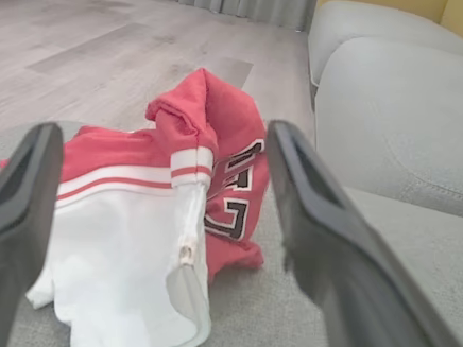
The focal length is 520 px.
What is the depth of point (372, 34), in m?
1.708
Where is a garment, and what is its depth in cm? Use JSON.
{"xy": [163, 187], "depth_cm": 27.1}
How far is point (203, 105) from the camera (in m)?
0.283
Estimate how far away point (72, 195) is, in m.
0.300
